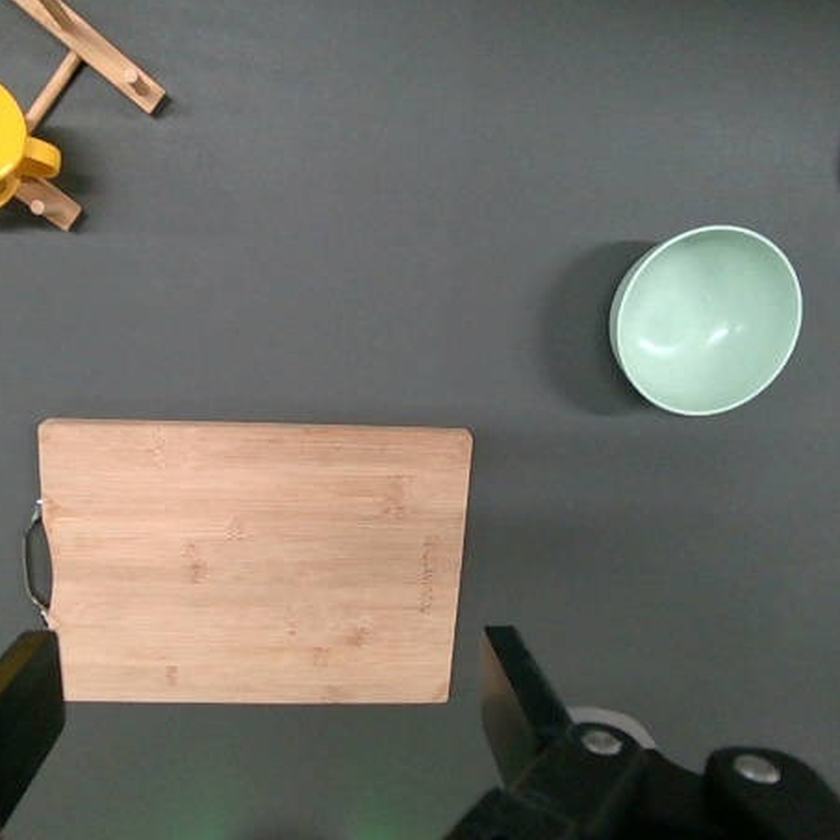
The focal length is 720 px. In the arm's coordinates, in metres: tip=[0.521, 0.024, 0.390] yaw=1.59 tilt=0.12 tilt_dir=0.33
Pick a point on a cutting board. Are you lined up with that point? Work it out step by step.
Cutting board: at (254, 562)
Going straight down, the gripper lands at: (285, 380)
Gap right in the picture ≈ -0.030 m
Gap up in the picture ≈ -0.144 m
Picture right, in the arm's axes = (cos(yaw), sin(yaw)) = (cos(1.59), sin(1.59)) = (-0.019, 1.000)
Picture up, in the arm's axes = (-sin(yaw), cos(yaw)) = (-1.000, -0.019)
Move = gap right · picture right + gap up · picture up = -0.030 · (-0.019, 1.000) + (-0.144) · (-1.000, -0.019) = (0.145, -0.027) m
New position = tip + move = (0.521, 0.024) + (0.145, -0.027) = (0.666, -0.003) m
Length of the move = √(0.145² + (-0.027)²) = 0.147 m
Lined up (within 0.02 m)? 0.147 ≥ 0.02, so no
